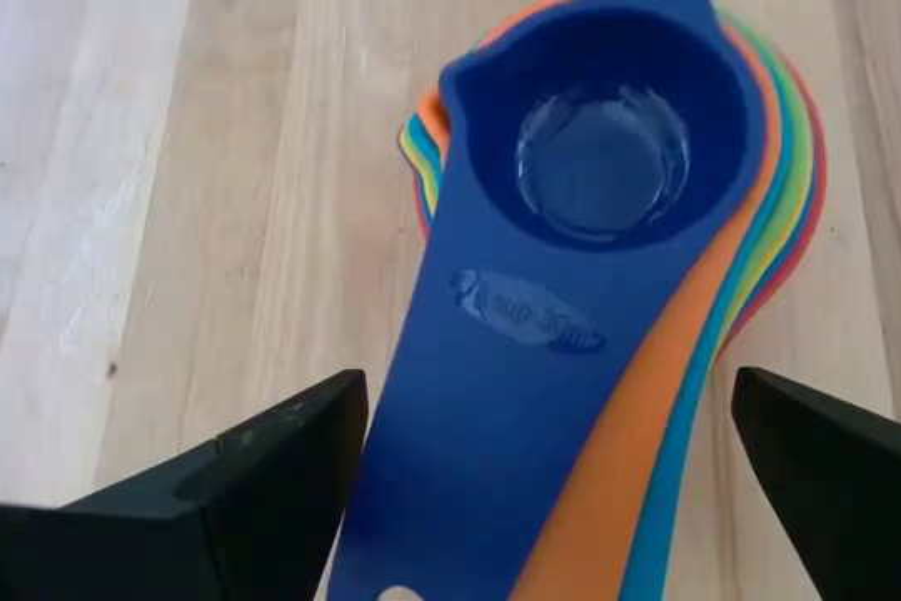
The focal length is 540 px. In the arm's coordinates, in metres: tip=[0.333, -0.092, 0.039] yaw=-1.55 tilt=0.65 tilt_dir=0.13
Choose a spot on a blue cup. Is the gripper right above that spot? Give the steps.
Blue cup: at (601, 142)
Spot straight below the gripper: (546, 399)
Gap right in the picture ≈ 0.013 m
Gap up in the picture ≈ 0.052 m
Picture right, in the arm's axes = (cos(yaw), sin(yaw)) = (cos(-1.55), sin(-1.55)) = (0.021, -1.000)
Picture up, in the arm's axes = (-sin(yaw), cos(yaw)) = (1.000, 0.021)
Move = gap right × picture right + gap up × picture up = 0.013 × (0.021, -1.000) + 0.052 × (1.000, 0.021) = (0.052, -0.012) m
Goal = tip + move = (0.333, -0.092) + (0.052, -0.012) = (0.385, -0.104) m
Length of the move = √(0.052² + (-0.012)²) = 0.053 m
Lined up (within 0.02 m)? 0.053 ≥ 0.02, so no
